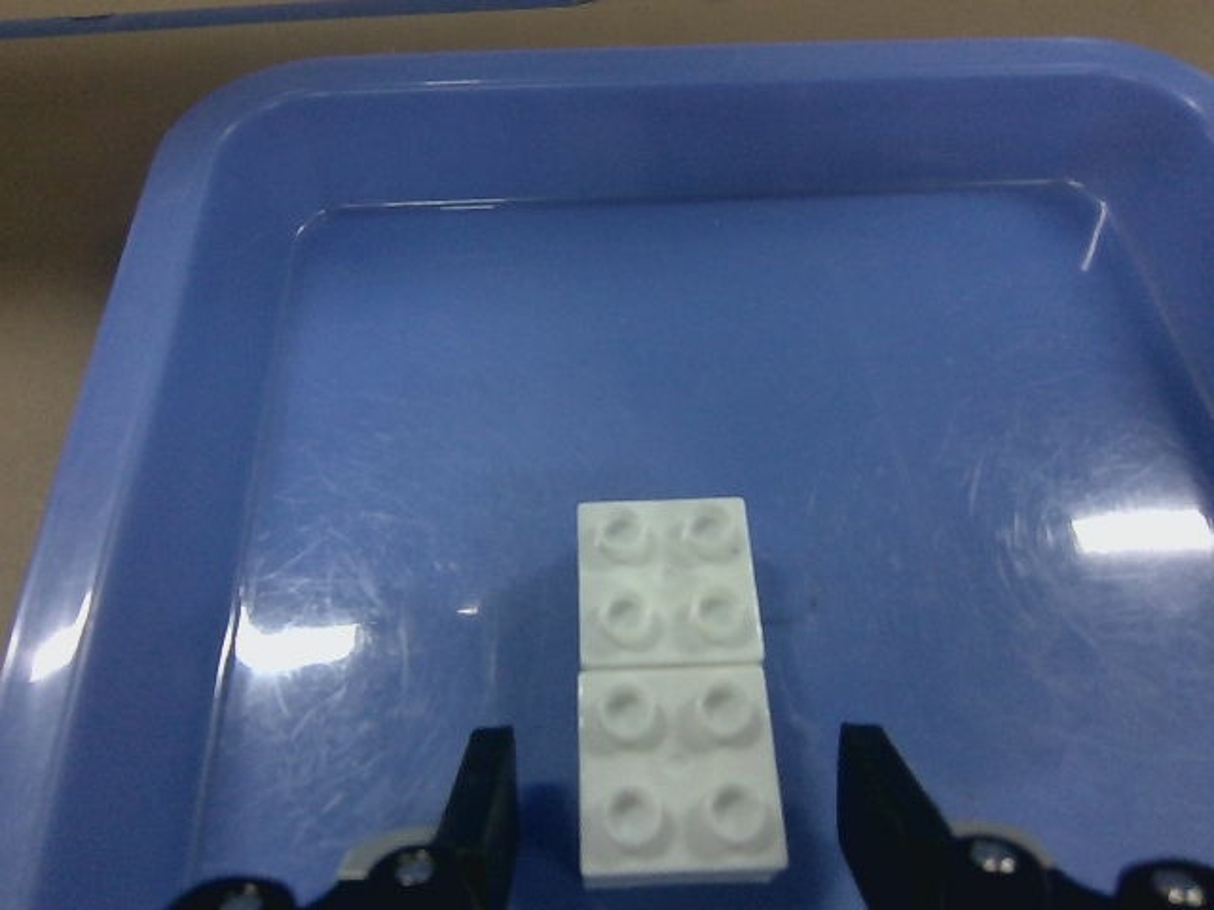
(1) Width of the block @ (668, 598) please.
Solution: 0.032 meters
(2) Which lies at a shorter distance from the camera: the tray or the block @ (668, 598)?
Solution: the block
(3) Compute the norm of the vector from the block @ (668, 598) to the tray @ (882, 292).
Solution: 0.110 meters
